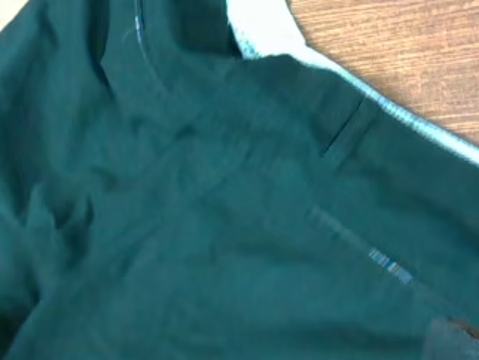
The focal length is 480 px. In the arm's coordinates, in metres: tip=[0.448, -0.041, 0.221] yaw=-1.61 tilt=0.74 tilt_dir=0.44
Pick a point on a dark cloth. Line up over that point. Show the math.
Dark cloth: at (186, 231)
Going straight down, the gripper lands at: (345, 292)
Offset right in the picture ≈ -0.109 m
Offset up in the picture ≈ 0.040 m
Picture right, in the arm's axes = (cos(yaw), sin(yaw)) = (cos(-1.61), sin(-1.61)) = (-0.039, -0.999)
Picture up, in the arm's axes = (-sin(yaw), cos(yaw)) = (0.999, -0.039)
Move = offset right × picture right + offset up × picture up = -0.109 × (-0.039, -0.999) + 0.040 × (0.999, -0.039) = (0.044, 0.107) m
Target = tip + move = (0.448, -0.041) + (0.044, 0.107) = (0.492, 0.066) m
Distance to move = √(0.044² + 0.107²) = 0.116 m
Lined up to begin with (within 0.02 m)? 0.116 ≥ 0.02, so no
